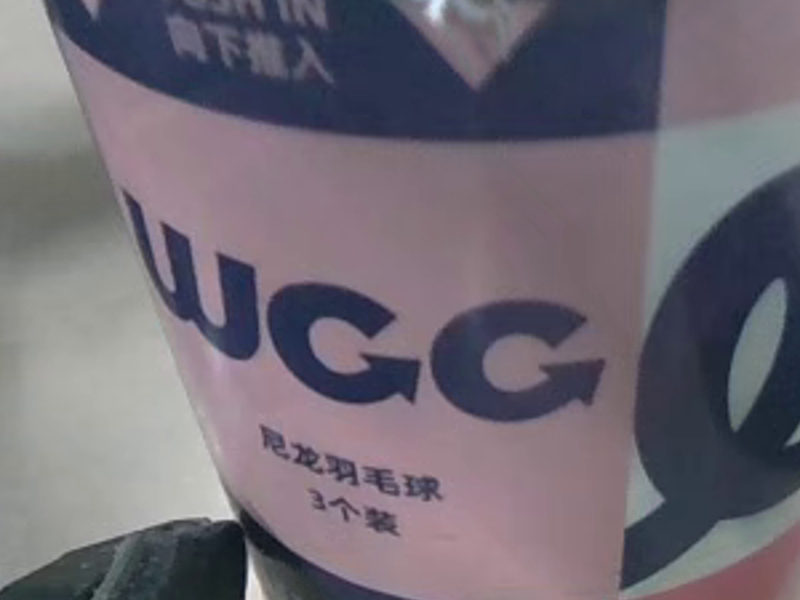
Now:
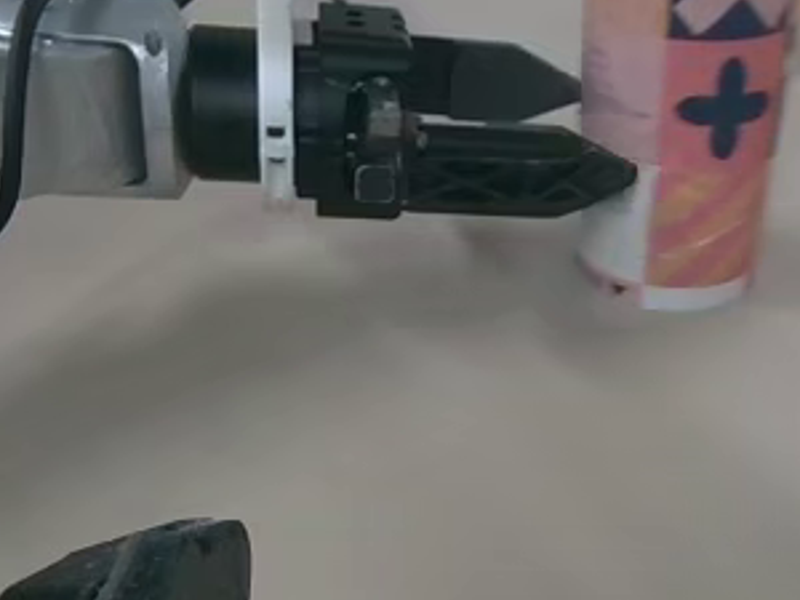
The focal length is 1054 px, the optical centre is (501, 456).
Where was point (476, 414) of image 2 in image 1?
out of view
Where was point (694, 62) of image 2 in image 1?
out of view
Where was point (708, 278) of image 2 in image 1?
out of view
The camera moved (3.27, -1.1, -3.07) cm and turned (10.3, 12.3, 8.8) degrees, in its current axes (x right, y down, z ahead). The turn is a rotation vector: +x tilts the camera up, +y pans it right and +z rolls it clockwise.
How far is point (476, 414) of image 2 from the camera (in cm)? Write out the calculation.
In image 1: out of view, so can't triangulate
Estimated depth ≈ 29.9 cm
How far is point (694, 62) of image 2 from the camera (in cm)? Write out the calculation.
In image 1: out of view, so can't triangulate
Estimated depth ≈ 27.8 cm
